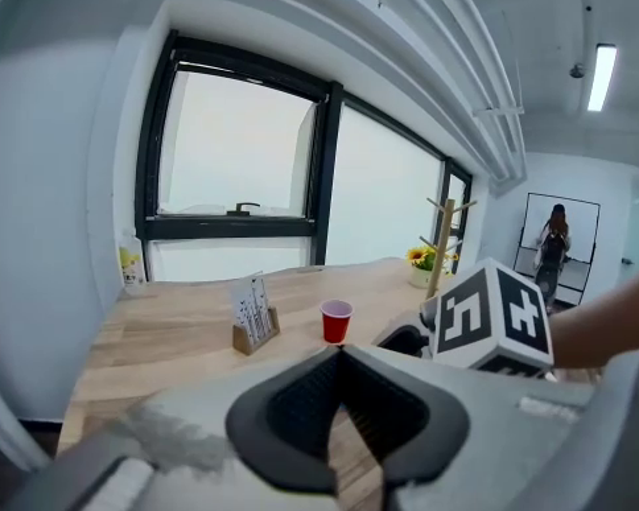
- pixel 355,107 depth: 1126 millimetres
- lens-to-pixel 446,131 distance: 1271 millimetres
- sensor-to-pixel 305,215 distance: 1176 millimetres
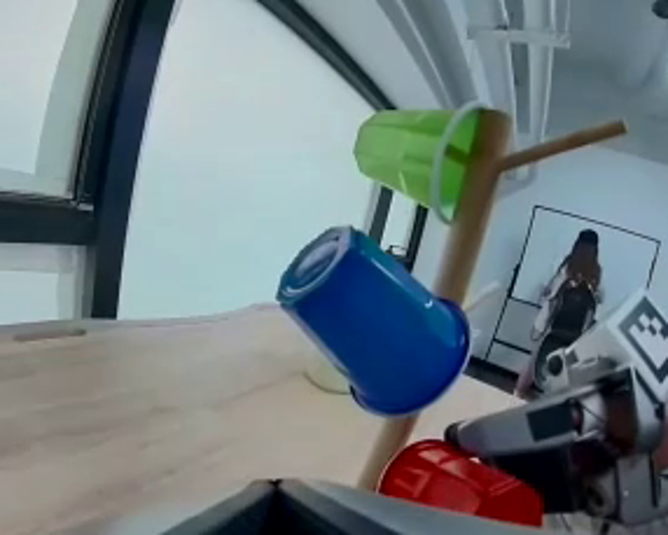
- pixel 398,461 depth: 212 millimetres
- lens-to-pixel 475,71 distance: 1742 millimetres
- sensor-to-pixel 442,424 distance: 545 millimetres
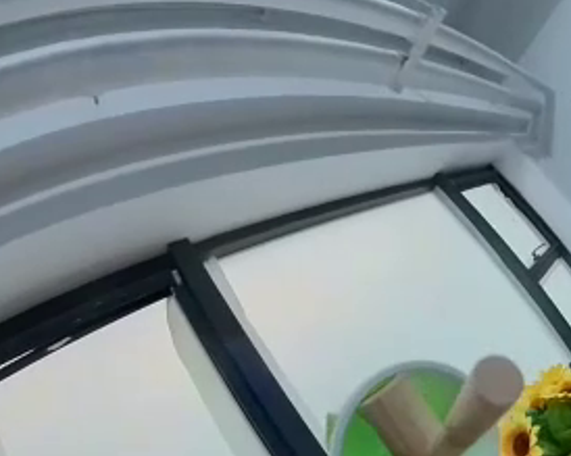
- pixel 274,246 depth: 1302 millimetres
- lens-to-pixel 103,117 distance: 888 millimetres
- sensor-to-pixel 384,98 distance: 1529 millimetres
